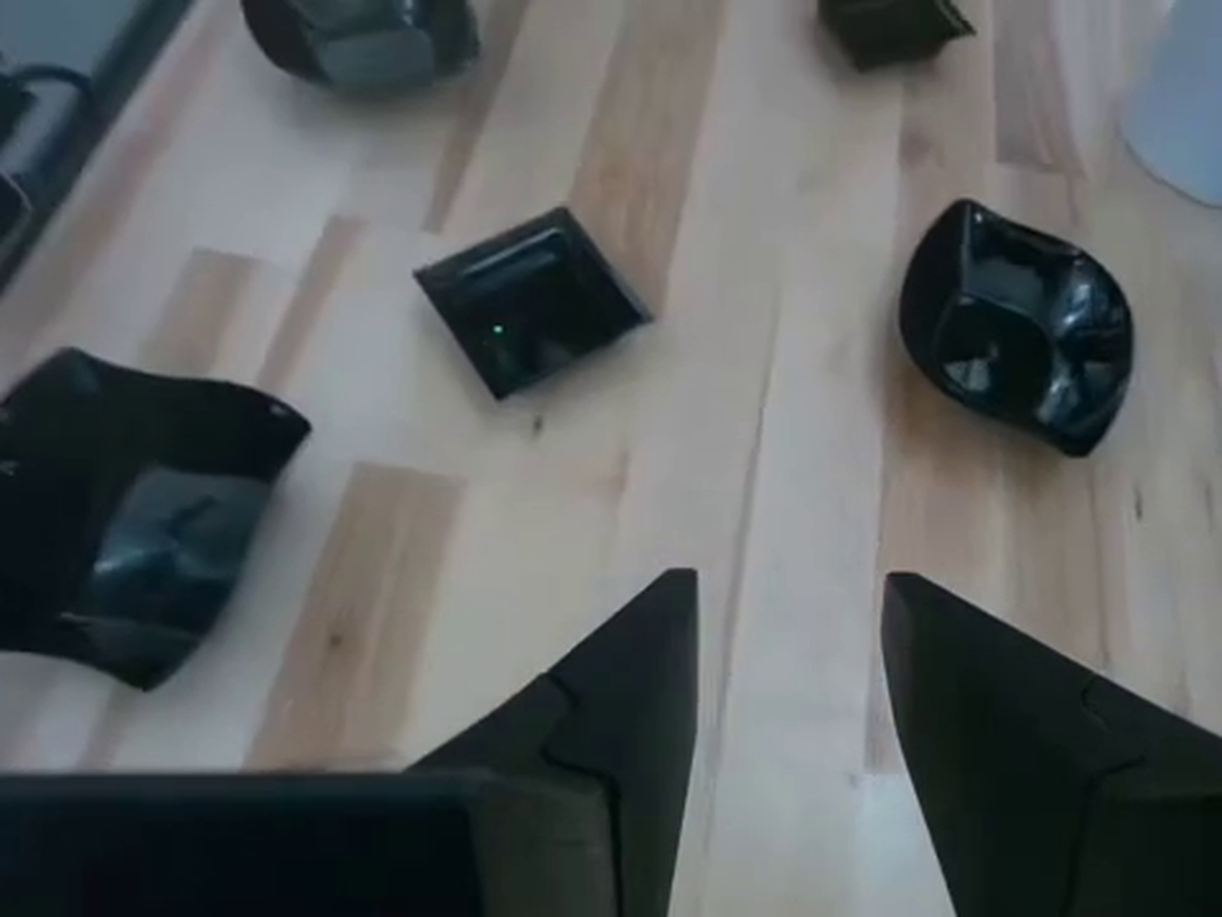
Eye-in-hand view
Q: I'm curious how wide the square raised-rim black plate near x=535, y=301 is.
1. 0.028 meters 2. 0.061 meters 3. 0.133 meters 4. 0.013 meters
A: 2
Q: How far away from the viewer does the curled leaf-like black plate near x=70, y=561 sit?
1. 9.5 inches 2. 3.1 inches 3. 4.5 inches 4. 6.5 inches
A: 1
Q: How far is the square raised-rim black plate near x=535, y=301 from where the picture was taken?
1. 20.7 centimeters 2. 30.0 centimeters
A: 2
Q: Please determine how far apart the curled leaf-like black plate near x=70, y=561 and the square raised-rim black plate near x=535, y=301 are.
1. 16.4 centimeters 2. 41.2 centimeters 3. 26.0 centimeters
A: 1
